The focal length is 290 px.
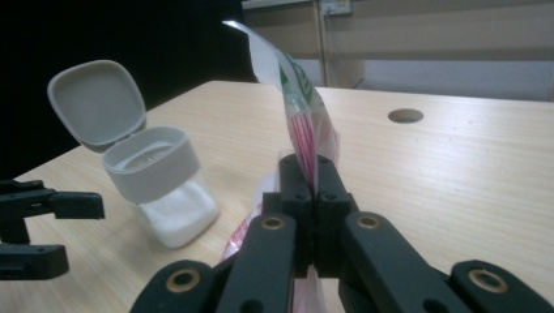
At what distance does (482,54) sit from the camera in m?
1.433

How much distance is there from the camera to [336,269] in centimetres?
7.6

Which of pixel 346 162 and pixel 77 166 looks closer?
pixel 346 162

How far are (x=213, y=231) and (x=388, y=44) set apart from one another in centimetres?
172.9

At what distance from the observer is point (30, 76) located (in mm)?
721

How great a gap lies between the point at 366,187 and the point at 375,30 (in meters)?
1.636

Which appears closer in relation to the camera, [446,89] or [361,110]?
[361,110]

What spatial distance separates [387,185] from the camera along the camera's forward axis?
312 millimetres

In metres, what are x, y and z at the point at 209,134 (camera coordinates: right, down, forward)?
(-0.118, -0.038, 0.502)

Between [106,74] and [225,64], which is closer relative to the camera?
[106,74]

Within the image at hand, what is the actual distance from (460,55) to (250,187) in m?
1.638

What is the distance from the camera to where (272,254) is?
2.27 inches

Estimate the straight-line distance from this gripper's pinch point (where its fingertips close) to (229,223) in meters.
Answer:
0.215

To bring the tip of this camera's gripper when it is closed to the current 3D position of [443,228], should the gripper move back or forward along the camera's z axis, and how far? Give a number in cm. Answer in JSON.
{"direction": "forward", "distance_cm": 14.0}

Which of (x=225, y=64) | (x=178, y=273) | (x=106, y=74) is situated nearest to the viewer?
(x=178, y=273)

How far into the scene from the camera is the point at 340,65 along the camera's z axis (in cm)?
208.2

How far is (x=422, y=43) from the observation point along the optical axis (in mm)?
1581

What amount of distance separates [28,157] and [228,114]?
588 millimetres

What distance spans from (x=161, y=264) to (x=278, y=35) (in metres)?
2.019

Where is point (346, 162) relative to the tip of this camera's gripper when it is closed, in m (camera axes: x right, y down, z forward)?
(0.081, 0.001, 0.250)

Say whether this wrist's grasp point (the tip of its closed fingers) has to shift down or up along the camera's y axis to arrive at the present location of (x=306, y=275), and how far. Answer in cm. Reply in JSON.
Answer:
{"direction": "down", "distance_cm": 2.6}

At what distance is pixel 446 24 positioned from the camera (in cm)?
145.9

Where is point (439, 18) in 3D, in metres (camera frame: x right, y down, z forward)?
(0.844, -0.715, 1.459)

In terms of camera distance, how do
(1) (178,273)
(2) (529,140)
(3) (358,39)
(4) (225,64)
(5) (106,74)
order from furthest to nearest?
(3) (358,39), (4) (225,64), (2) (529,140), (5) (106,74), (1) (178,273)

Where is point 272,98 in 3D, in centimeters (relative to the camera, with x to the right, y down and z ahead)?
(-0.9, -12.1, 59.1)

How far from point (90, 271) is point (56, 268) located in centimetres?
12.4

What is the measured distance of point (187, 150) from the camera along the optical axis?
264 mm
